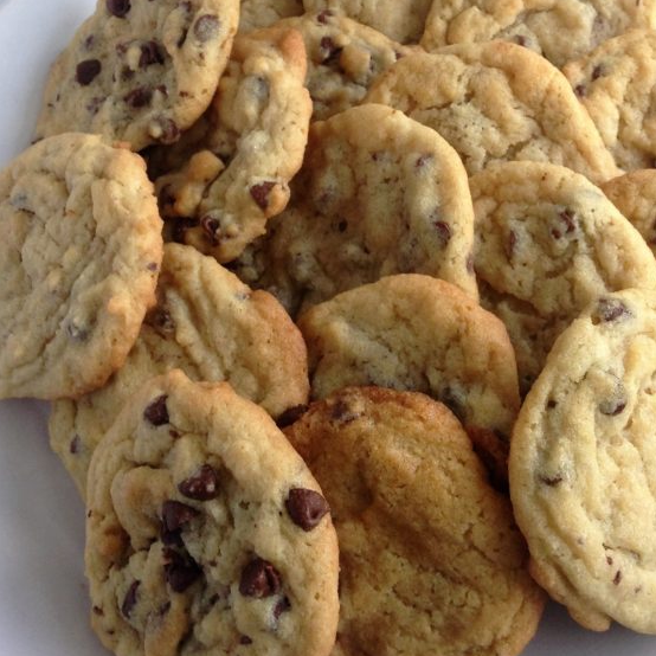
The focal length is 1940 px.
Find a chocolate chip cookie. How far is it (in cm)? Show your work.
Position in the image: (638, 463)
Edges: (624, 623), (655, 297)
Size in pixels = sqrt((655 - 624)^2 + (623 - 297)^2) = 327 px
True size ≈ 6.9 cm
Depth = focal length * true size / size in pixels = 1940 * 6.9 / 327 = 40.9 cm
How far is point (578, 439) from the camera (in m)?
0.400
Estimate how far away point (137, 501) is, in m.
0.407
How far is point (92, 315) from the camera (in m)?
0.439
